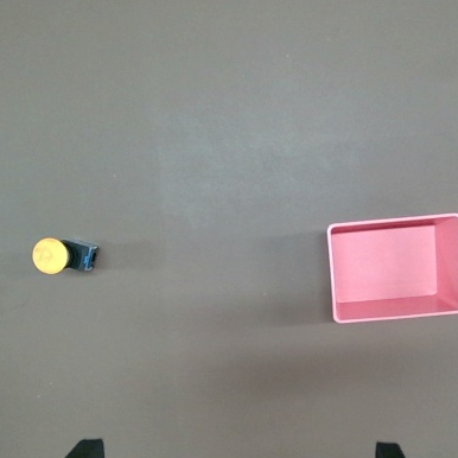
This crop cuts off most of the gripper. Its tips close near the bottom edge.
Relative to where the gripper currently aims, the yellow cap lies twenty-three centimetres left and six centimetres up.
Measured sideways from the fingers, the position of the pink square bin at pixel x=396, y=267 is sixteen centimetres right.
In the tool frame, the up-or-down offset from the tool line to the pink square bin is four centimetres up.
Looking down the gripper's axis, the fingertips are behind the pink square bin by forty centimetres.
